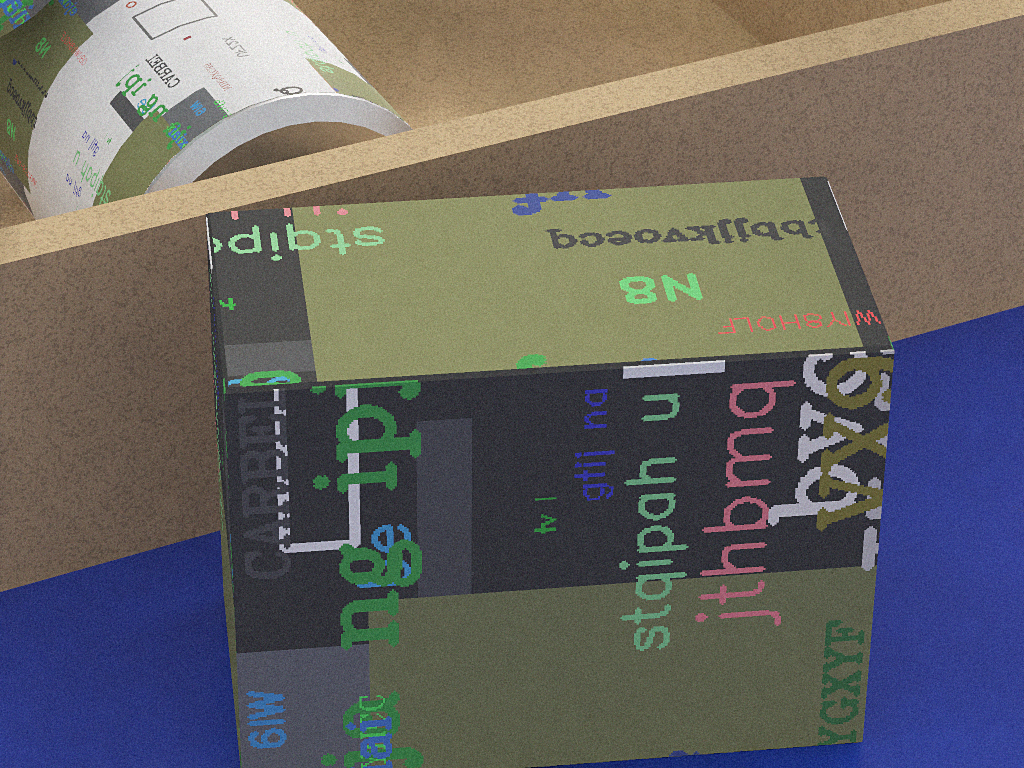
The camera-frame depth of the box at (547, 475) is 62 centimetres.
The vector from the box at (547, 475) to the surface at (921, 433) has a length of 15 centimetres.
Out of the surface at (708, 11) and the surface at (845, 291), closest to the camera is the surface at (845, 291).
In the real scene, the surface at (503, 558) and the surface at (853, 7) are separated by 25 centimetres, point to point.
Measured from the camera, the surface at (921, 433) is 75 centimetres away.
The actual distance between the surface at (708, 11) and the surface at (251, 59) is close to 21 centimetres.
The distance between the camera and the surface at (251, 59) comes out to 73 centimetres.
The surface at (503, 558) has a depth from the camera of 63 centimetres.
